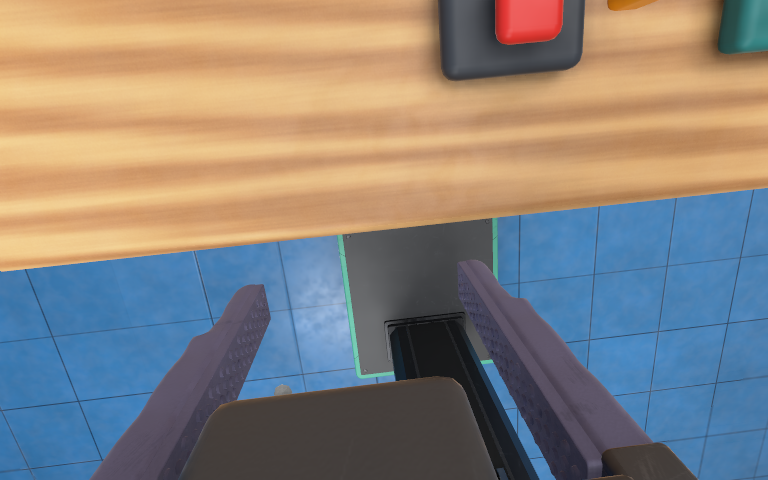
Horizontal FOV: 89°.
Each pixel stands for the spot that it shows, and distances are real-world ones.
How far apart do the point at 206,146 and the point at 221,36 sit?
9.3cm

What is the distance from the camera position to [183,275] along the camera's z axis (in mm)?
1204

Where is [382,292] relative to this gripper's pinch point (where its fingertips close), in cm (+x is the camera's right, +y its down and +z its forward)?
(0.5, 11.2, 83.0)

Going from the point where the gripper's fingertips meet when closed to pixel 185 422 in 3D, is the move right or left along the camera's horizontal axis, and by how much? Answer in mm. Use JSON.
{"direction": "left", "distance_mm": 37}

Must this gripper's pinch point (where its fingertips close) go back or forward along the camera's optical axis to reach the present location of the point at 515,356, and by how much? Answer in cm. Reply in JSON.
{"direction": "back", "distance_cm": 6.3}

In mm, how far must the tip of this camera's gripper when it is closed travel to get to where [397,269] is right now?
817

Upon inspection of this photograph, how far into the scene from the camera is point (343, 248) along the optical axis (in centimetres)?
95.7

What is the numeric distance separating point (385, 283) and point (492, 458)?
1.564 feet

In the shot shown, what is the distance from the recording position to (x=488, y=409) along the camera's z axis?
703 mm

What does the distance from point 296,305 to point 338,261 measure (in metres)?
0.203

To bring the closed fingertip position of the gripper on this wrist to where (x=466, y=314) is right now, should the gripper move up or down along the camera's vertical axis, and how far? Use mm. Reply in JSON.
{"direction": "down", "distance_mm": 175}

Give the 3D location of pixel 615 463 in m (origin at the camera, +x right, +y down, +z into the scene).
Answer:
(0.041, 0.039, 0.069)

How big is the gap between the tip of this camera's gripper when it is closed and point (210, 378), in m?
0.074

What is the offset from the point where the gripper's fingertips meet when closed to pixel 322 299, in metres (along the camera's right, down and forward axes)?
(-0.188, 0.169, 1.090)

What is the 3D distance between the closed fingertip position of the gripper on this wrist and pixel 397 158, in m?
0.224

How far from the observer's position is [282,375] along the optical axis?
133.1 cm

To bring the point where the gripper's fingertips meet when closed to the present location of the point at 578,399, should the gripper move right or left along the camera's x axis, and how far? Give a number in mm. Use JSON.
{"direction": "right", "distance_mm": 51}

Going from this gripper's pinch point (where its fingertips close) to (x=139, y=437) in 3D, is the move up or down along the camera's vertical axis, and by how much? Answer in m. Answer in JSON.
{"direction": "down", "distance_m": 0.022}

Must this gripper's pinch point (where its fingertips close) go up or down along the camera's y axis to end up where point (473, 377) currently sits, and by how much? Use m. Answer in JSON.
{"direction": "down", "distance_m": 0.256}

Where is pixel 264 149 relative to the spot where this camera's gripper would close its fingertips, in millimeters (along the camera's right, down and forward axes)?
(-100, -104, 191)
